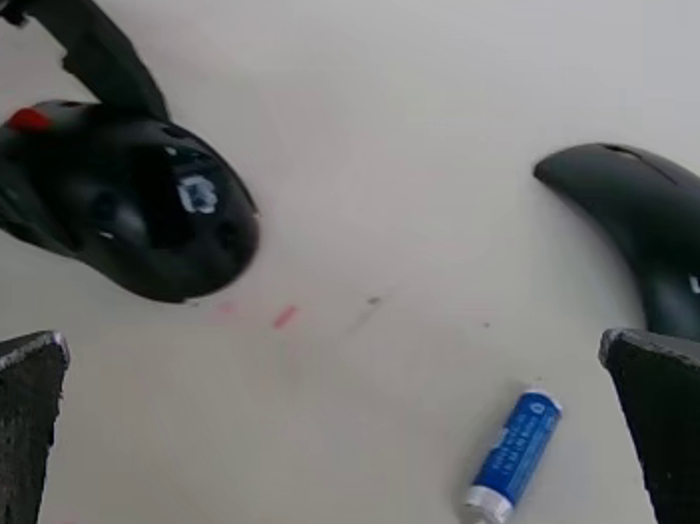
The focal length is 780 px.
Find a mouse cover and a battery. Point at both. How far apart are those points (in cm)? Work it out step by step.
Mouse cover: at (663, 242), depth ≈ 26.1 cm
Battery: at (509, 457), depth ≈ 22.2 cm
Difference across the image ≈ 9.3 cm
Depth difference = 26.1 - 22.2 = 3.9 cm
Distance = √(difference across the image² + depth difference²) = √(9.3² + 3.9²) = 10.1 cm
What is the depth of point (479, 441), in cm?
23.4
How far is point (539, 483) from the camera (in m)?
0.23
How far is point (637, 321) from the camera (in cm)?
26.7
